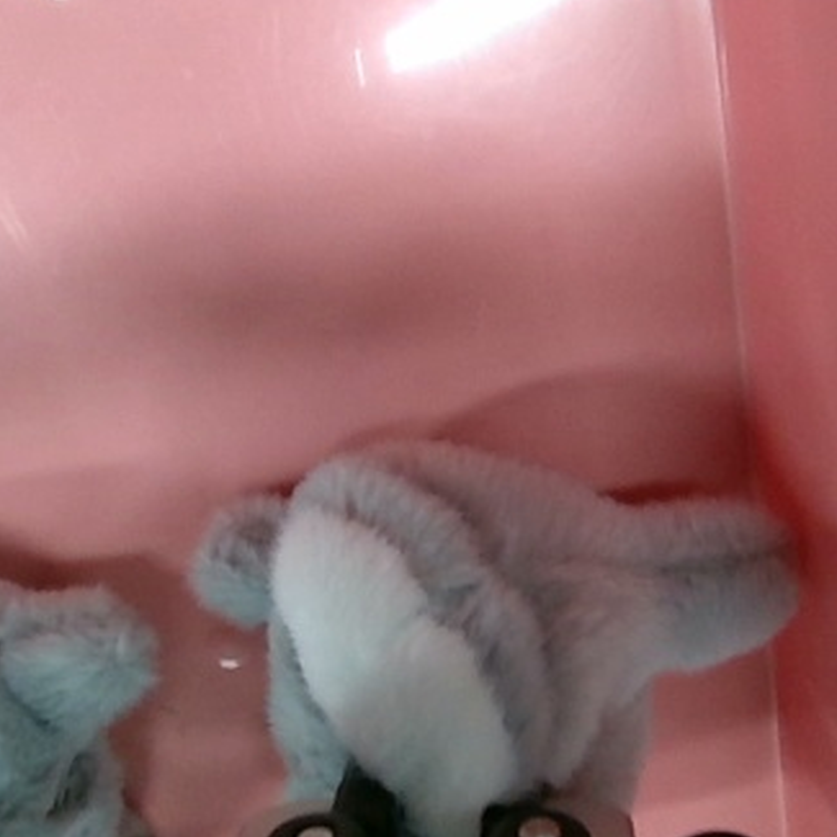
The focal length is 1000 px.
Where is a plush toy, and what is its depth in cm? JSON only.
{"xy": [477, 619], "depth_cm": 13.9}
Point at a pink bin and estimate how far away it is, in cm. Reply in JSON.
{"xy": [176, 132], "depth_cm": 17.5}
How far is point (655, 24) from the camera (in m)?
0.17
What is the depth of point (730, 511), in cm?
17.3
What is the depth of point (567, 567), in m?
0.15
